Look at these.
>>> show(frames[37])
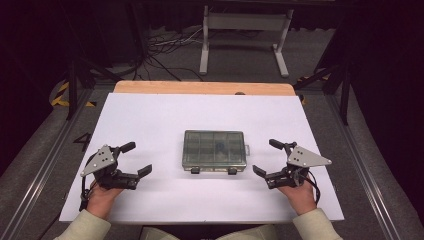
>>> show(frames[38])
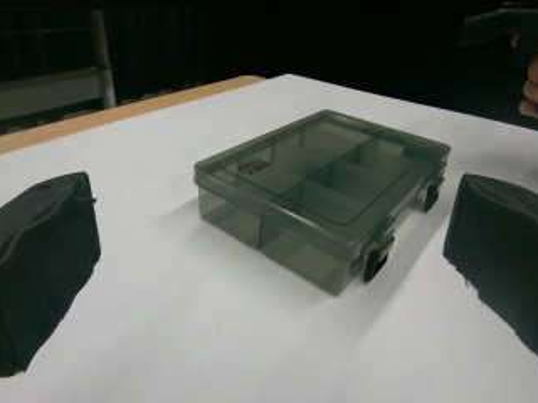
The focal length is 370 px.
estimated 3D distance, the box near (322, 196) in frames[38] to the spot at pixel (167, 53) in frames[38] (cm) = 206
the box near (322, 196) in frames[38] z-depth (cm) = 27
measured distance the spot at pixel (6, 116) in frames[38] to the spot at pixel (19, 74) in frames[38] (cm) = 23
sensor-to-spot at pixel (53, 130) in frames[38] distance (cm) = 45
